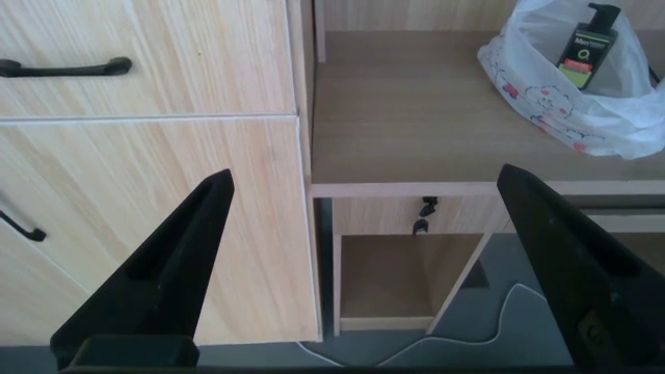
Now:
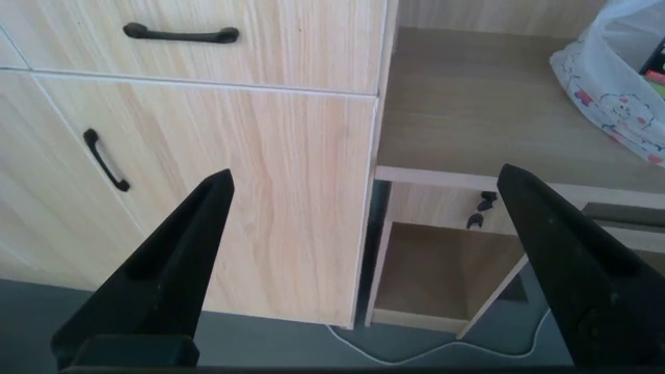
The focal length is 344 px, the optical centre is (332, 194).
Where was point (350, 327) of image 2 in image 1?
[319, 340]
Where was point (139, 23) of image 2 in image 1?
[10, 60]
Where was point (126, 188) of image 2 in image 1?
[41, 237]
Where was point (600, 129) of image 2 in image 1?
[528, 120]
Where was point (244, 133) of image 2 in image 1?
[163, 166]
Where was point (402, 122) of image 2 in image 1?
[336, 133]
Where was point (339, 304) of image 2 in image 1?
[303, 320]
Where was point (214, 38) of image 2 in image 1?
[104, 71]
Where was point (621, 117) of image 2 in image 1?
[545, 109]
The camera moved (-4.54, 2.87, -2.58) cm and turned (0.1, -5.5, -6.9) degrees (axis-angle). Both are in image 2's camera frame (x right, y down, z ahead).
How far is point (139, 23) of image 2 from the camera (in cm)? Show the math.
In image 1: (10, 60)
Lens distortion: small
Corrected for the turn = (10, 60) rotated by (-0.1, 5.5, 6.9) degrees = (83, 38)
Shift in x = 83 - 139 = -56 px
Pixels from centre = 83 - 332 = -249 px
Depth = (focal length * move right - pixels from centre * move ahead) / shift = (344 * (-4.54) - (-249) * (-2.58)) / (-56) = (-1561.76 - 642.42) / (-56) = -2204.18 / (-56) = 39.4 cm
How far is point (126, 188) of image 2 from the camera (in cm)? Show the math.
In image 1: (41, 237)
Lens distortion: small
Corrected for the turn = (41, 237) rotated by (-0.1, 5.5, 6.9) degrees = (91, 204)
Shift in x = 91 - 126 = -35 px
Pixels from centre = 91 - 332 = -241 px
Depth = (focal length * move right - pixels from centre * move ahead) / shift = (344 * (-4.54) - (-241) * (-2.58)) / (-35) = (-1561.76 - 621.78) / (-35) = -2183.54 / (-35) = 62.4 cm
